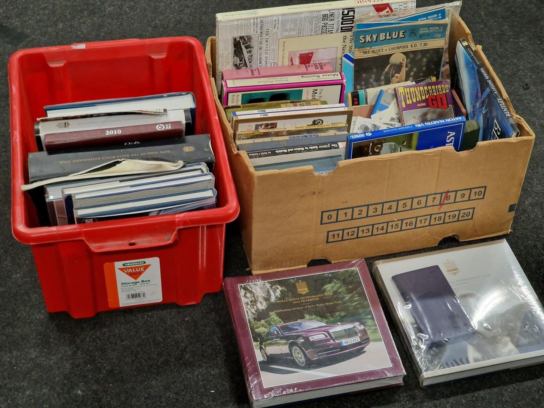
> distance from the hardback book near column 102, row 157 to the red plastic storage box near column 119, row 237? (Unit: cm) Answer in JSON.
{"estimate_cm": 14}
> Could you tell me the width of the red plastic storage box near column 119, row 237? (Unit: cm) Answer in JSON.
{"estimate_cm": 35}
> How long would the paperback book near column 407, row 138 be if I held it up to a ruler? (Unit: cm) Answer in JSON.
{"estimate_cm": 20}
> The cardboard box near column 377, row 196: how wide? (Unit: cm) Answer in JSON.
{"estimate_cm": 48}
